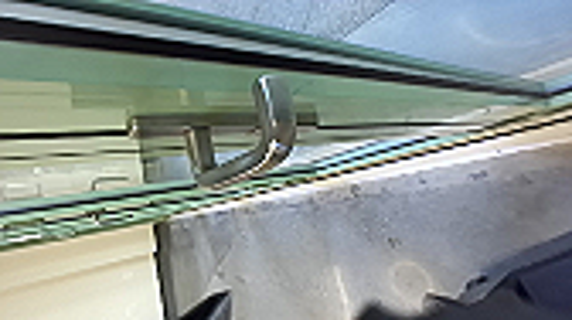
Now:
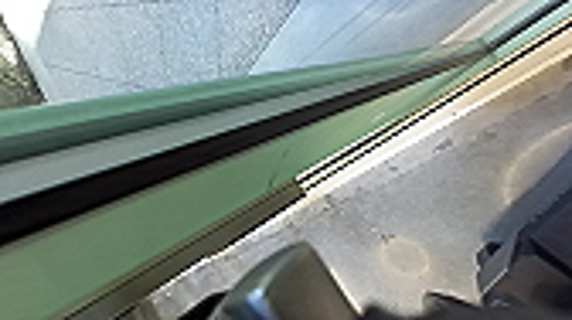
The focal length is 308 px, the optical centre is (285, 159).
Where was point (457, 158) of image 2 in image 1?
[487, 191]
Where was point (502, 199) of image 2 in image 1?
[512, 242]
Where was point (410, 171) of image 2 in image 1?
[437, 189]
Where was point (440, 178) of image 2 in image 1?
[463, 204]
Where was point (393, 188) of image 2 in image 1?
[416, 200]
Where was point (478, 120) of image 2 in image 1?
[520, 163]
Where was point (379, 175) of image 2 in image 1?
[408, 183]
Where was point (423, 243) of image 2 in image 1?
[424, 257]
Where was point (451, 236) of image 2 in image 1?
[452, 260]
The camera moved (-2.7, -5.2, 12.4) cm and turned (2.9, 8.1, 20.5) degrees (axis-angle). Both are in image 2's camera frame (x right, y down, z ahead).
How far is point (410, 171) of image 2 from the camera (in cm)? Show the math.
In image 1: (437, 189)
Lens distortion: small
Without the rotation = (437, 189) rotated by (-2.9, -8.1, -20.5) degrees = (391, 158)
Shift in x = 391 − 410 = -19 px
Pixels from centre = 391 − 285 = 106 px
Depth = (focal length × move right − pixels from centre × move ahead) ÷ shift = (308 × (-2.7) − 106 × 12.4) ÷ (-19) = (-831.6 − 1314.4) ÷ (-19) = -2146 ÷ (-19) = 112.9 cm
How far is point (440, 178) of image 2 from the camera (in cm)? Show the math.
In image 1: (463, 204)
Lens distortion: small
Without the rotation = (463, 204) rotated by (-2.9, -8.1, -20.5) degrees = (417, 162)
Shift in x = 417 − 440 = -23 px
Pixels from centre = 417 − 285 = 132 px
Depth = (focal length × move right − pixels from centre × move ahead) ÷ shift = (308 × (-2.7) − 132 × 12.4) ÷ (-23) = (-831.6 − 1636.8) ÷ (-23) = -2468.4 ÷ (-23) = 107.3 cm
